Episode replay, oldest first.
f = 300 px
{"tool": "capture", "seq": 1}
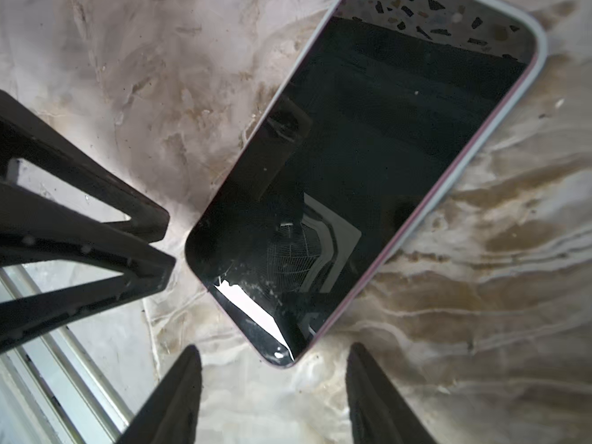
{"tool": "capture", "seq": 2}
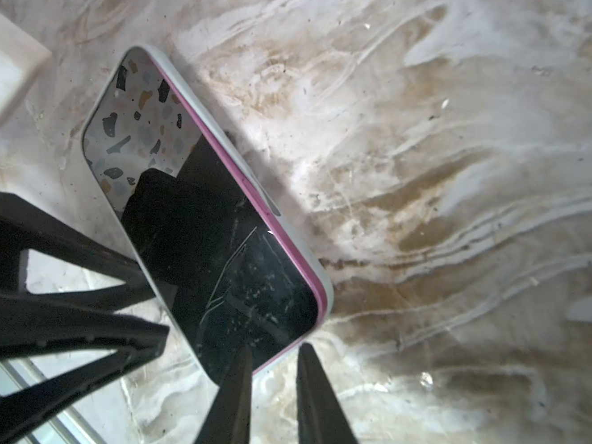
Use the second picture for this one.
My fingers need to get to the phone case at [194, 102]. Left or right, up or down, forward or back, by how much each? Left: 3.5 centimetres, up: 5.9 centimetres and forward: 7.8 centimetres.
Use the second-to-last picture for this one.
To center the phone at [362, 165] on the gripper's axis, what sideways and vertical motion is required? Right: 3.6 centimetres and up: 4.2 centimetres.
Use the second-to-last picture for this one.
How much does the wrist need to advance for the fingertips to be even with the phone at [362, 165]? 4.8 centimetres.
